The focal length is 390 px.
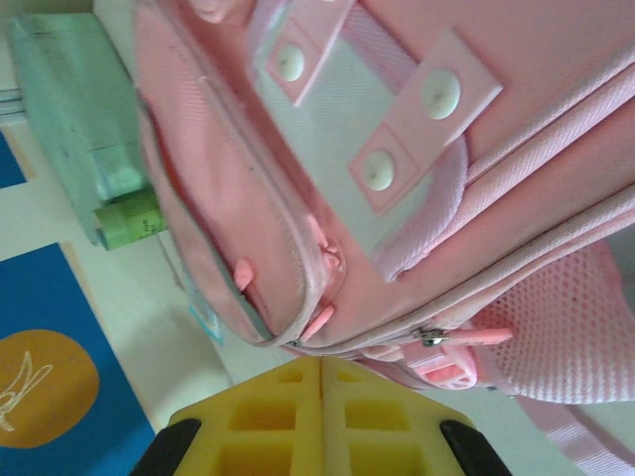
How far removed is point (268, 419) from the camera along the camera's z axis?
0.241 feet

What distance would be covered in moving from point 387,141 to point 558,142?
0.05m

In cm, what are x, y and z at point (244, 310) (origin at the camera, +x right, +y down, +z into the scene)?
(-4.9, 5.0, 26.9)

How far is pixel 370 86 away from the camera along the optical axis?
0.460 feet

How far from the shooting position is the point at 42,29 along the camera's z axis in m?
0.46

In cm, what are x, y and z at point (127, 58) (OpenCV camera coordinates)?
(-23.4, -22.4, 48.1)

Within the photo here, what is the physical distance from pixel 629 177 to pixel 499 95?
40 millimetres

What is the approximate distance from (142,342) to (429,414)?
67.2 centimetres

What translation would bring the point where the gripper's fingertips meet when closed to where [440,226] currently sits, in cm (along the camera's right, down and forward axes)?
(4.2, -3.8, 4.3)

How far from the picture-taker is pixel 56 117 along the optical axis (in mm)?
479

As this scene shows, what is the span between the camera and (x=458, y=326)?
16.4cm

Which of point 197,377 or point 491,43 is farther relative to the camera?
point 197,377

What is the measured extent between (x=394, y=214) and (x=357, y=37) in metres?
0.07

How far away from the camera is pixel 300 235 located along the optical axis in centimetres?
18.3

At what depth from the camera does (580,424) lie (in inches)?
8.30

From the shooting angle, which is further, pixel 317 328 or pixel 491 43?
pixel 317 328

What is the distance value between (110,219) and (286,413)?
16.94 inches

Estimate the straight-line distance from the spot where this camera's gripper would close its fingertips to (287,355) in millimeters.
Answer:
373

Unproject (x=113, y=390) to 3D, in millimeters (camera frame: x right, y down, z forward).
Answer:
(-317, 239, 607)

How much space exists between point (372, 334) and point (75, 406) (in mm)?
587

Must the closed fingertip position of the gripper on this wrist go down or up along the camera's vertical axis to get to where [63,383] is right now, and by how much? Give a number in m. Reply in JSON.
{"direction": "down", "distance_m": 0.184}

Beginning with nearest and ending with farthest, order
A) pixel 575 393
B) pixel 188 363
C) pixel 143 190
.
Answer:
1. pixel 575 393
2. pixel 143 190
3. pixel 188 363

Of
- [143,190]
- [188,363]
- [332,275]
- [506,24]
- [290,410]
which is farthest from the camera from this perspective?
[188,363]

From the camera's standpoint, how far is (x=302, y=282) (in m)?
0.20

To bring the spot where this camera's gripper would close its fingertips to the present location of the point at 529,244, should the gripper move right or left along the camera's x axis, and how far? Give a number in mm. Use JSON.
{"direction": "right", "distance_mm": 66}

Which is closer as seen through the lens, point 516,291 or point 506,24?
point 506,24

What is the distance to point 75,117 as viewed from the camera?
446mm
